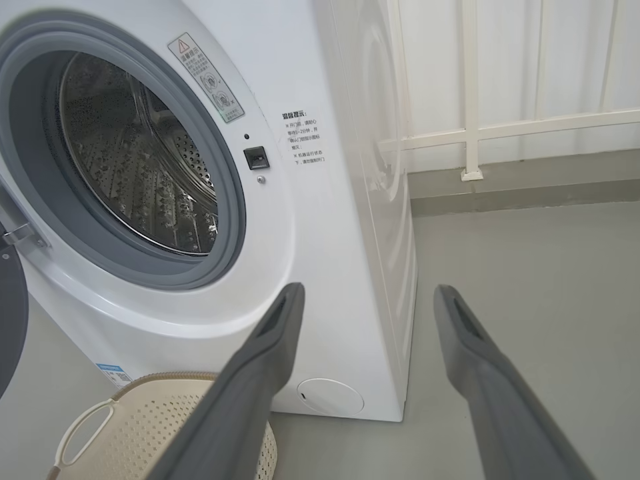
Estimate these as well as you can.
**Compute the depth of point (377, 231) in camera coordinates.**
37.4 centimetres

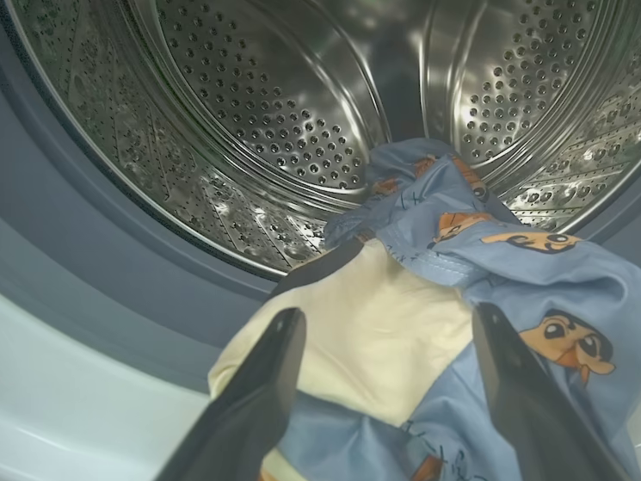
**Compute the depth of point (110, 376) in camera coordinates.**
18.4 centimetres

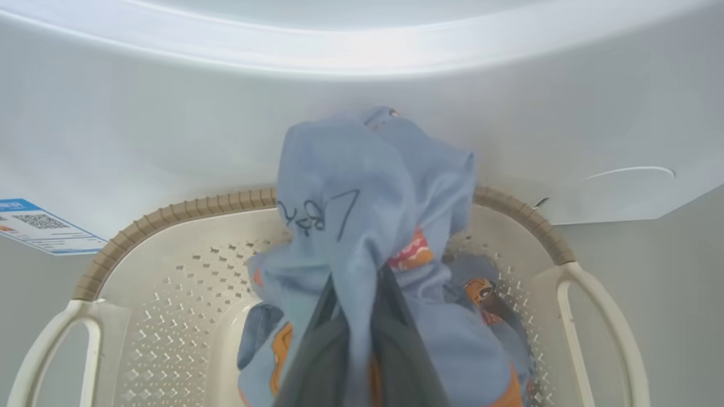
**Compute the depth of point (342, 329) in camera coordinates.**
7.8 centimetres

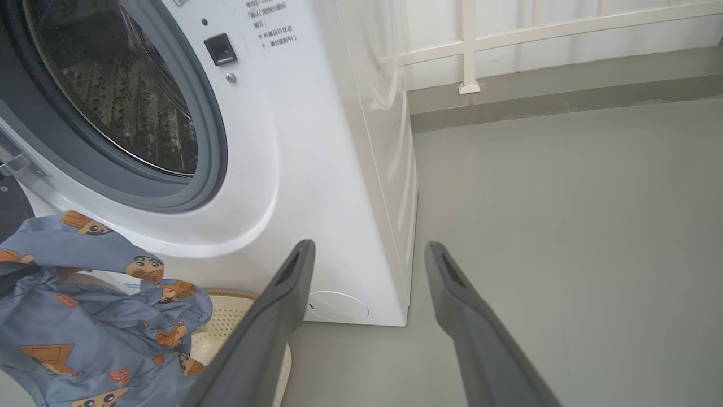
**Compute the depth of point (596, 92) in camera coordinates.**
75.9 centimetres

